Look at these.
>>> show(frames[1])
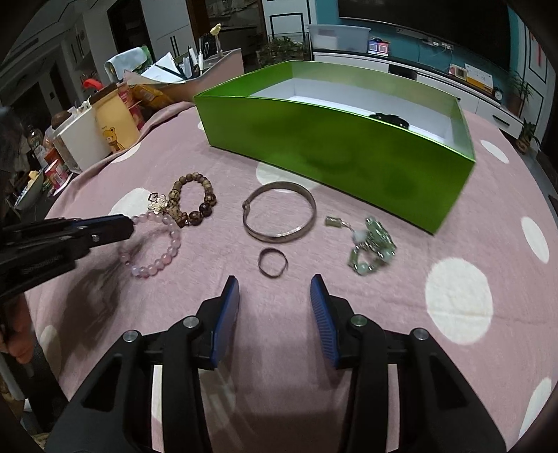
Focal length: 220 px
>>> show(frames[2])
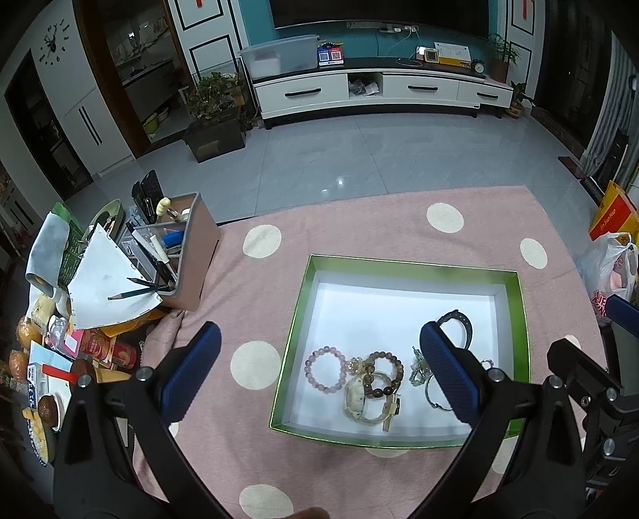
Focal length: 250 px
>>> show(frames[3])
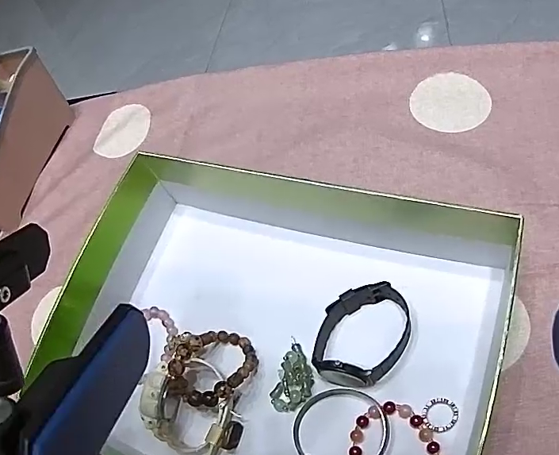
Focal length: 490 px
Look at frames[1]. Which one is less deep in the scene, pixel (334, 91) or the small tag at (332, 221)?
the small tag at (332, 221)
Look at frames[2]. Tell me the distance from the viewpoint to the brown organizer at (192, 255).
roughly 34.1 cm
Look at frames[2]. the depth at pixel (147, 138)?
roughly 191.3 cm
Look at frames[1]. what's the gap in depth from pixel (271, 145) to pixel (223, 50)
roughly 204.0 cm
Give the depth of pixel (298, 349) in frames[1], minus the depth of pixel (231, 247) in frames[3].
-27.1 cm
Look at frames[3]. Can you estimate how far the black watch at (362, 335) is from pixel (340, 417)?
roughly 5.7 cm
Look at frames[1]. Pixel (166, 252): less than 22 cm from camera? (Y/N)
Y
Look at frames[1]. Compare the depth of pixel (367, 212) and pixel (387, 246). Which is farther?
pixel (367, 212)
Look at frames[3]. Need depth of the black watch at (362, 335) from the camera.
roughly 31.8 cm
